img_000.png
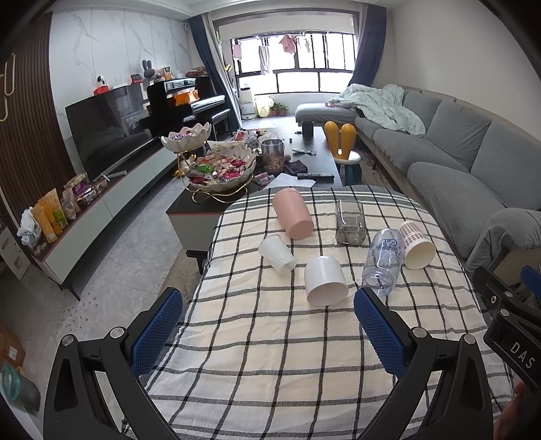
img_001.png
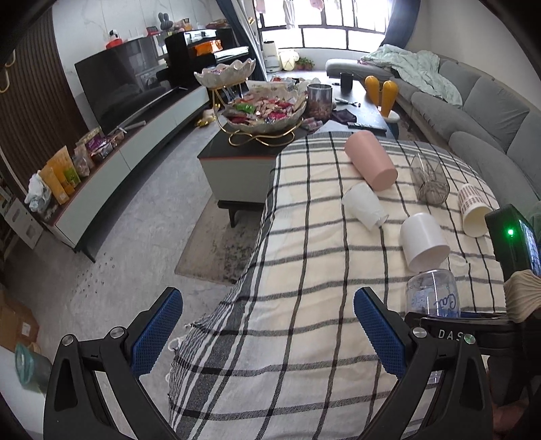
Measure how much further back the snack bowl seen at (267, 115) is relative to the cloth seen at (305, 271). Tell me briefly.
0.33 metres, approximately.
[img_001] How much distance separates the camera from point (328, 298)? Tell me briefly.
0.24 metres from the camera.
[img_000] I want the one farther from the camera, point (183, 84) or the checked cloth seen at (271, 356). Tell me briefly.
It's point (183, 84).
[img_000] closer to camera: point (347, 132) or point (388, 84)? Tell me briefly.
It looks like point (347, 132) is nearer.
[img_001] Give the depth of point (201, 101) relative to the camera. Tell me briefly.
Roughly 1.80 metres from the viewpoint.
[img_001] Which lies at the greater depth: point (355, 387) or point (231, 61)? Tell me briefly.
My answer is point (231, 61).
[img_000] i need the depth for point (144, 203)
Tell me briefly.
1.70 metres, roughly.
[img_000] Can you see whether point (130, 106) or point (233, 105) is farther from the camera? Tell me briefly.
The farther one is point (233, 105).
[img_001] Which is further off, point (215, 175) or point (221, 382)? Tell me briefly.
Point (215, 175) is the farther one.
